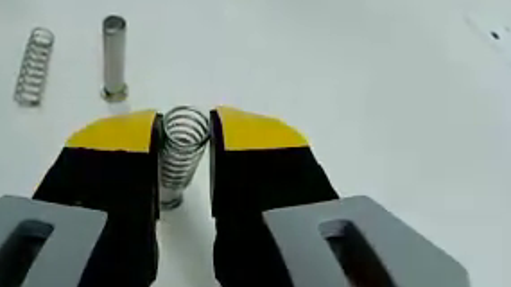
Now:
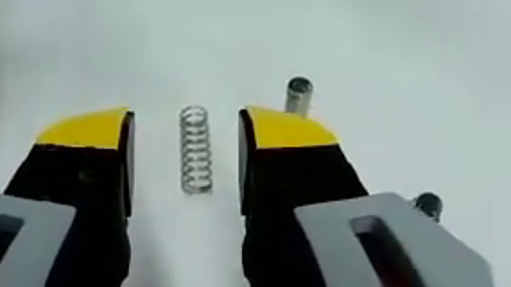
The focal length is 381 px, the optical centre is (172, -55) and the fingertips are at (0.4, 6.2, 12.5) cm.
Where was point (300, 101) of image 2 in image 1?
[116, 38]
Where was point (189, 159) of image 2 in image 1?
[25, 73]
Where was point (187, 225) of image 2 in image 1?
[17, 135]
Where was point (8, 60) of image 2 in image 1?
out of view
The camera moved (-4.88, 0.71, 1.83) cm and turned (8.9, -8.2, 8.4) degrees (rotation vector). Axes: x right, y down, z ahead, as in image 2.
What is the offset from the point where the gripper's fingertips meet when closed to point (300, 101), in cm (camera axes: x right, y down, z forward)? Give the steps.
Match in image 1: (116, 38)
Lens distortion: too large to triangulate
Depth by eye ≈ 15.1 cm
Right of the camera ≈ 5.6 cm
Down from the camera ≈ 6.9 cm
Offset = (right, down, depth) - fingertips = (5.6, 6.9, 15.1) - (0.4, 6.2, 12.5) = (5.2, 0.7, 2.6) cm
Would closing now pinch that exact spot? no
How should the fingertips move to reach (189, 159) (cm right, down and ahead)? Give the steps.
Match in image 1: (25, 73)
Lens distortion: too large to triangulate
Depth by eye ≈ 17.9 cm
Right of the camera ≈ 0.9 cm
Down from the camera ≈ 11.4 cm
Offset = (right, down, depth) - fingertips = (0.9, 11.4, 17.9) - (0.4, 6.2, 12.5) = (0.5, 5.2, 5.4) cm
Would closing now pinch that exact spot? no
